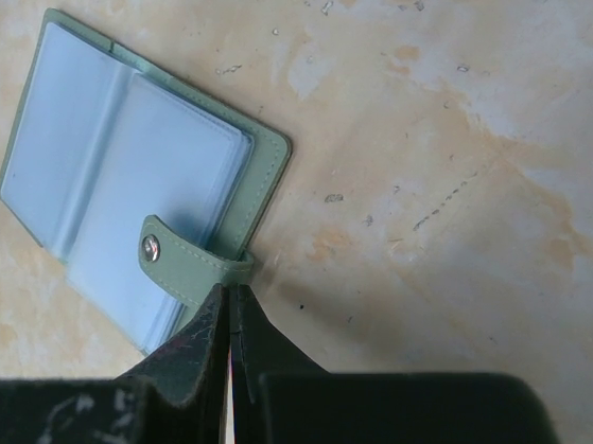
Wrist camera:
1. What is the depth value of pixel (x=205, y=320)?
A: 0.061 meters
B: 0.185 meters
C: 0.323 meters
D: 0.106 meters
D
2. What is the depth value of pixel (x=411, y=297)?
A: 0.079 meters
B: 0.132 meters
B
3. What is the depth value of pixel (x=300, y=327)?
A: 0.325 meters
B: 0.150 meters
C: 0.069 meters
B
4. What is the depth value of pixel (x=152, y=421)?
0.031 meters
5. What is the depth value of pixel (x=227, y=241)?
A: 0.232 meters
B: 0.157 meters
B
6. What is the depth value of pixel (x=417, y=225)?
A: 0.084 meters
B: 0.131 meters
B
7. Looking at this photo, what's the depth of pixel (x=106, y=218)?
A: 0.395 meters
B: 0.187 meters
C: 0.088 meters
D: 0.834 meters
B
8. If I drew a straight line from pixel (x=411, y=297) to pixel (x=106, y=218), how long would it be?
A: 0.127 meters
B: 0.265 meters
C: 0.183 meters
A
